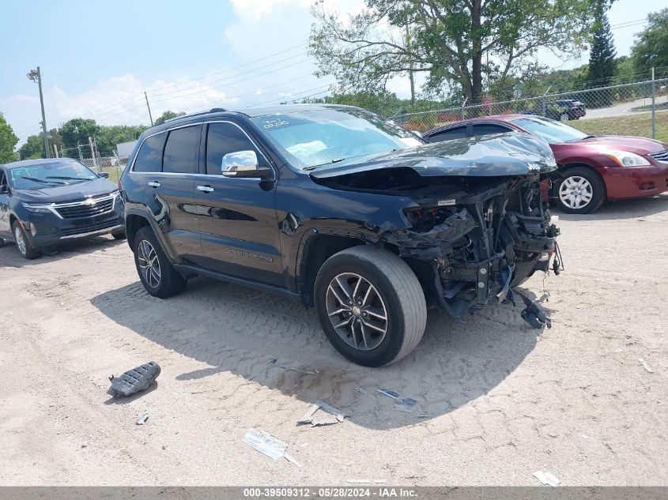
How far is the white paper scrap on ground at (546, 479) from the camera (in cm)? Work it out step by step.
Edge pixels: (537, 471), (557, 486)
Physical span ≈ 12.2 cm
Apparent span = √((557 − 537)² + (486 − 471)²) = 25 px
Focal length ≈ 530 px
Depth = focal length × physical span ÷ apparent span = 530 × 12.2 ÷ 25 = 258.6 cm
